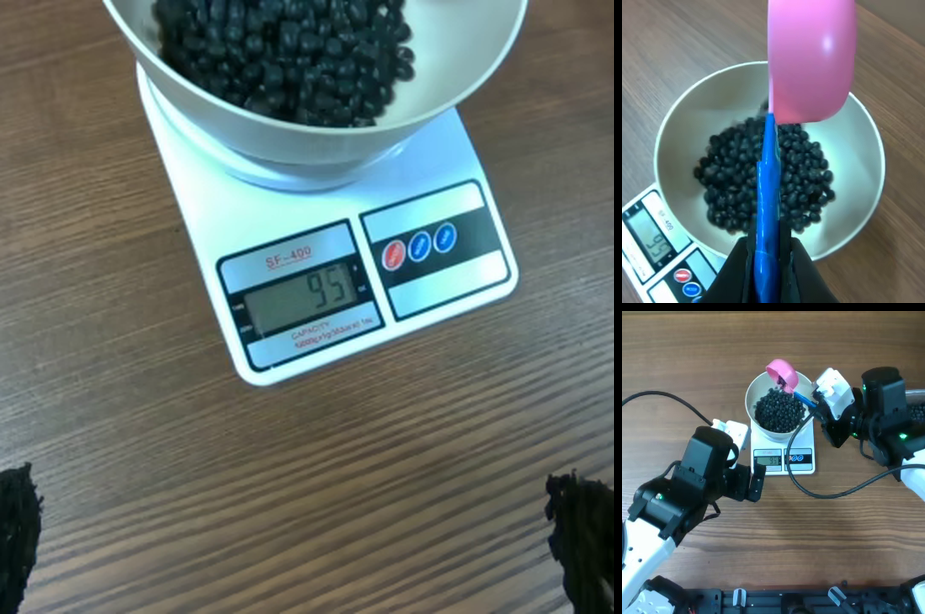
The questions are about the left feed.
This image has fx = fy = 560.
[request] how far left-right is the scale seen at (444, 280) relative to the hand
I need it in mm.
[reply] 67mm to the right
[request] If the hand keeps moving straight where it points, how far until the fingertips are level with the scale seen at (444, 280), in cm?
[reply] 18.3cm
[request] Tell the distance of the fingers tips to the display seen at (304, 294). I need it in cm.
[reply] 17.2cm
